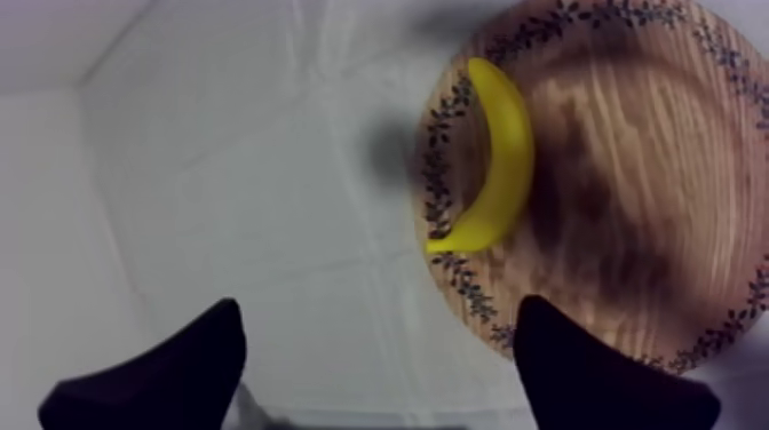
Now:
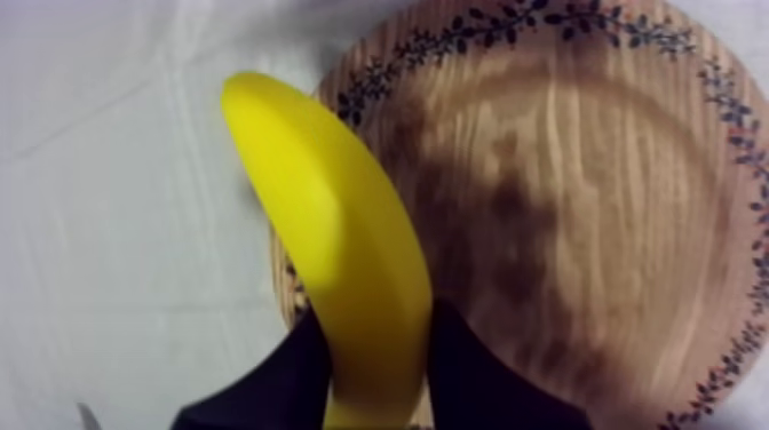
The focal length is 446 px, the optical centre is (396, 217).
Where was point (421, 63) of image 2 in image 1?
[503, 59]
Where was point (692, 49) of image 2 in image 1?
[685, 17]
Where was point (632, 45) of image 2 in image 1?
[641, 23]
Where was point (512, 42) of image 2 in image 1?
[560, 36]
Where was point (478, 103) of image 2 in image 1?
[546, 80]
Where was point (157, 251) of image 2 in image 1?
[319, 222]
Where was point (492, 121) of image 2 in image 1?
[557, 91]
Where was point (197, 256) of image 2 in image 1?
[354, 220]
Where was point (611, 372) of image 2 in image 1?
[675, 274]
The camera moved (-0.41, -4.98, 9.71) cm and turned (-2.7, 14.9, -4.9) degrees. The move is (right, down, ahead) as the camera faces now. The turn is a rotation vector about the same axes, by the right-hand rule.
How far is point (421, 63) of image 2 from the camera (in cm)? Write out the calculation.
In image 1: (503, 59)
Lens distortion: too large to triangulate
Depth by eye ~ 20.6 cm
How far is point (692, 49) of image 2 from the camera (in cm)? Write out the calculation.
In image 1: (685, 17)
Lens distortion: too large to triangulate
Depth by eye ~ 16.9 cm
